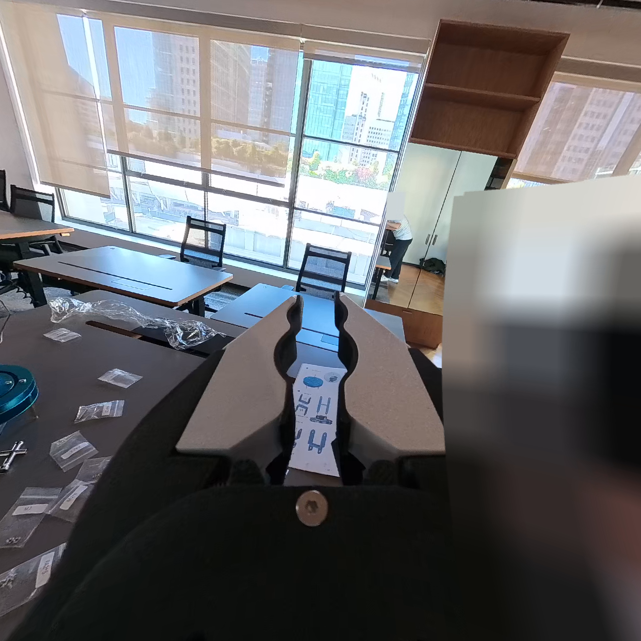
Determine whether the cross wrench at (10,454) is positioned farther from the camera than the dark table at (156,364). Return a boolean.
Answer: False
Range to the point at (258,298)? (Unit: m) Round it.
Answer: 2.02 m.
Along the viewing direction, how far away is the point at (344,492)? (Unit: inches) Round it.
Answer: 2 in.
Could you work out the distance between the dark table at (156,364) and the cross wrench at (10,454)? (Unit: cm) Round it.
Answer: 25 cm.
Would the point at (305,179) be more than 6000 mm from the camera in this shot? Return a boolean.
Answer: False
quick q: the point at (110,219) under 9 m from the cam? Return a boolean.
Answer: True
